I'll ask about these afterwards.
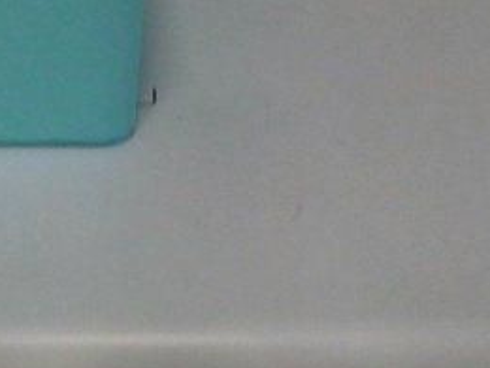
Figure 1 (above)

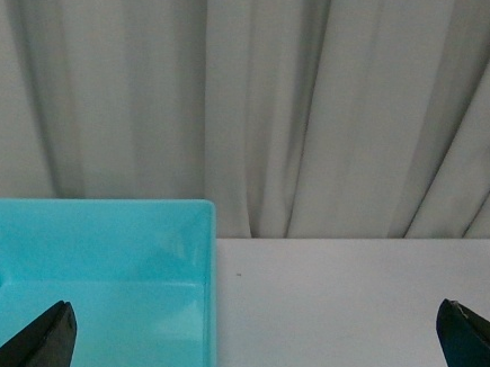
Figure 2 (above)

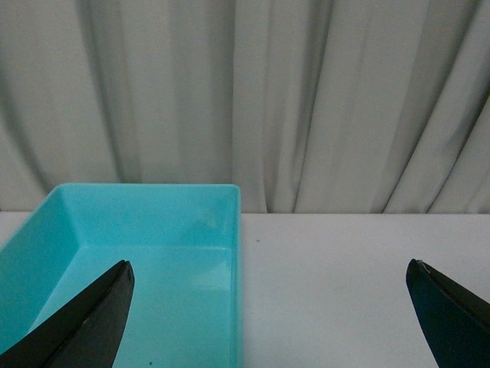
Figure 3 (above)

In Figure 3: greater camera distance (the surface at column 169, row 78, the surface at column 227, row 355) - the surface at column 169, row 78
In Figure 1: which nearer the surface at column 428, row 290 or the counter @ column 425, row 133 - the surface at column 428, row 290
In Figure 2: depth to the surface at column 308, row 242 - 57.6 centimeters
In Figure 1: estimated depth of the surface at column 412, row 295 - 26.2 centimeters
